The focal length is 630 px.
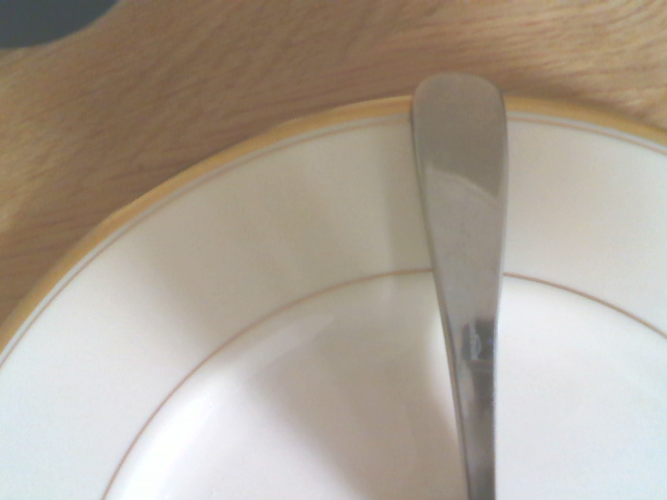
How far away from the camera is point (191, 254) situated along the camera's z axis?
6.41 inches

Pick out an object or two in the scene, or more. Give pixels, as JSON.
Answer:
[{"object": "handle", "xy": [464, 208]}]

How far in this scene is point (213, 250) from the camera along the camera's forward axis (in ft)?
0.54

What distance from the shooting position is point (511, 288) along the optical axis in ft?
0.52

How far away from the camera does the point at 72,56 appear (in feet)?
0.63

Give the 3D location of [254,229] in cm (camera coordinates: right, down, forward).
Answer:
(-2.1, -0.4, 16.3)

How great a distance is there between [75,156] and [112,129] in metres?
0.01

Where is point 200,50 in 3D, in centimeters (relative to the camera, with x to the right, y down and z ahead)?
(-4.0, -5.7, 18.8)

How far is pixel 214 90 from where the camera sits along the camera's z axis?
185mm

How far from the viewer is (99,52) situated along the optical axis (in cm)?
19.2

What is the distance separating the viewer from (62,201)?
0.607ft

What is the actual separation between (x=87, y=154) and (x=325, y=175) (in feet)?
0.25

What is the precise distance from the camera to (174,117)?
18.5 cm

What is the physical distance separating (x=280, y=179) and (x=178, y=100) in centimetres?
4.8
